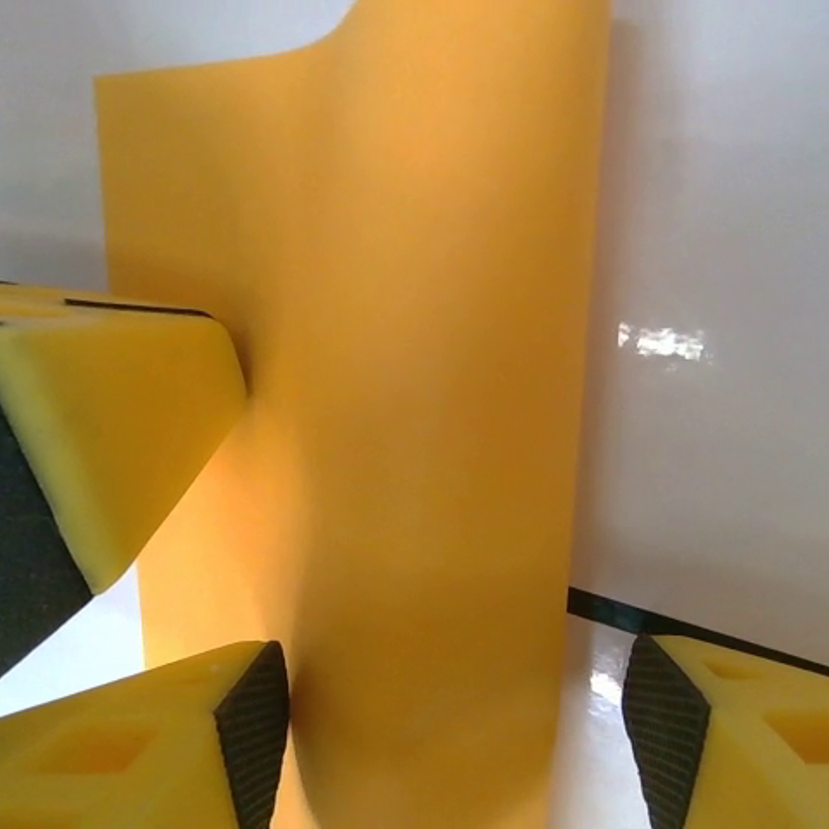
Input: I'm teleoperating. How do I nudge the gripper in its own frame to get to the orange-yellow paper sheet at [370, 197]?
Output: left 1.1 centimetres / up 6.0 centimetres / forward 1.9 centimetres
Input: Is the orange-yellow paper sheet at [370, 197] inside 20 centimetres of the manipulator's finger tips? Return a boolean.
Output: true
